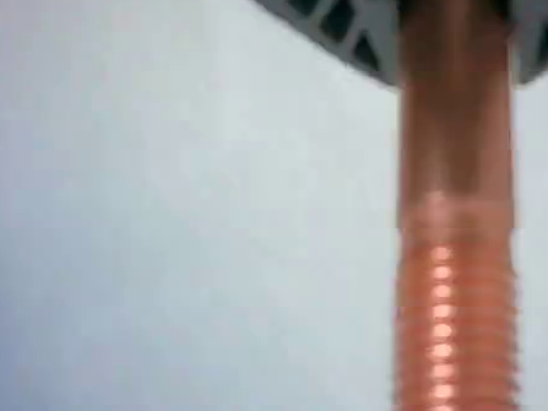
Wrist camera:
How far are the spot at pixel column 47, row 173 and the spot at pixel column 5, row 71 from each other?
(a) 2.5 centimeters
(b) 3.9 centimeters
(b)
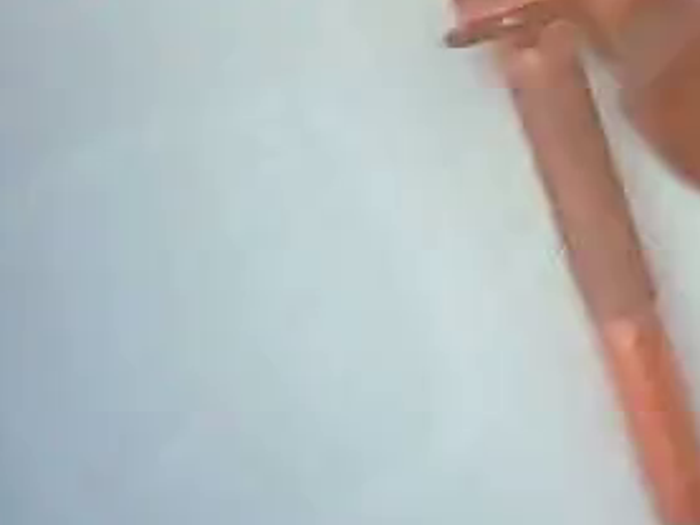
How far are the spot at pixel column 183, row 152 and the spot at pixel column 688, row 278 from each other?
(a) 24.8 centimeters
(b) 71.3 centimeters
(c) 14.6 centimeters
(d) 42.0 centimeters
(c)
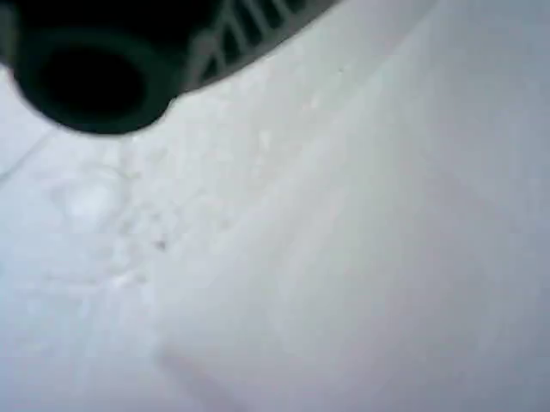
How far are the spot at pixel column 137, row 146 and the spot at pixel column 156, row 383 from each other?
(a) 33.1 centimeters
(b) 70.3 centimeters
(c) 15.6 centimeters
(c)
